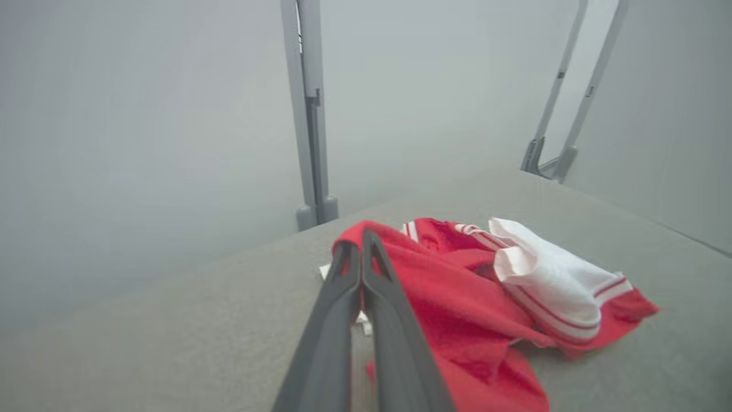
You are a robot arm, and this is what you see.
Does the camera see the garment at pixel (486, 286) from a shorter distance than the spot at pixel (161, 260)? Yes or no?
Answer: yes
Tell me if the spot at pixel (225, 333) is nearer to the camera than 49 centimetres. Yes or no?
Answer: yes
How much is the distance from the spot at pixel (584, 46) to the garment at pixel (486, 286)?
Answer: 1273 millimetres
